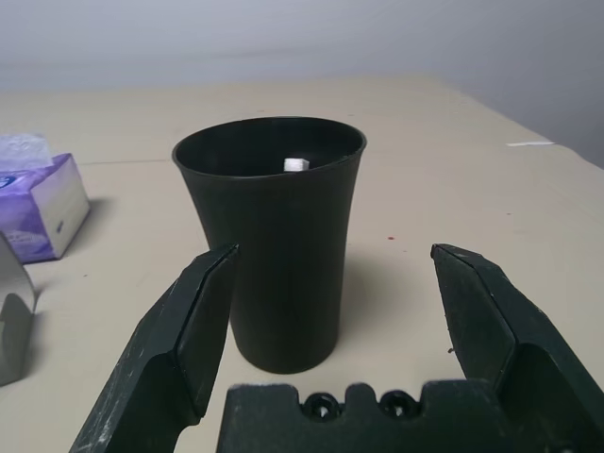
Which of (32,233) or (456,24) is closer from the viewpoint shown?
(32,233)

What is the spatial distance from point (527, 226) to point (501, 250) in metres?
0.051

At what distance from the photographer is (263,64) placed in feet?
3.477

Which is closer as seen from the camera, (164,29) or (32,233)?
(32,233)

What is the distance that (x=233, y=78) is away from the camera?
3.530 feet

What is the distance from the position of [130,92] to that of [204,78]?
0.214 meters

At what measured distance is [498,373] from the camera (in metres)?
0.082

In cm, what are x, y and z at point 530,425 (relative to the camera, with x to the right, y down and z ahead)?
(4.8, 4.1, 7.6)

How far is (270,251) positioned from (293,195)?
28mm

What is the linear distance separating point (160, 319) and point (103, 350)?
16.2 cm

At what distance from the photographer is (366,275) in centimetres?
26.5

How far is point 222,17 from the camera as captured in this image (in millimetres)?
1007

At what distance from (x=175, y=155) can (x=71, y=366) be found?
14.3cm

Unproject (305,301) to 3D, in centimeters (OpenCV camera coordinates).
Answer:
(0.3, 3.4, 16.9)

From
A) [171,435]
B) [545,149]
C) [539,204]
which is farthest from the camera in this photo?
[545,149]

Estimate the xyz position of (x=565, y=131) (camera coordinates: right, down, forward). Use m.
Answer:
(0.853, -0.304, 1.176)

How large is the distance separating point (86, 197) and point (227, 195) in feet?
0.980

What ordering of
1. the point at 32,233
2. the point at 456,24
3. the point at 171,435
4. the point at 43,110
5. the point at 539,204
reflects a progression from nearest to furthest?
1. the point at 171,435
2. the point at 32,233
3. the point at 539,204
4. the point at 43,110
5. the point at 456,24

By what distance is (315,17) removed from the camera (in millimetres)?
998

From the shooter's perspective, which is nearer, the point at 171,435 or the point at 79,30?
the point at 171,435

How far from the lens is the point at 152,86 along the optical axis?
3.575 feet

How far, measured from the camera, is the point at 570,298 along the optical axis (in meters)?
0.234

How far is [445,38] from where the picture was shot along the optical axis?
3.311ft
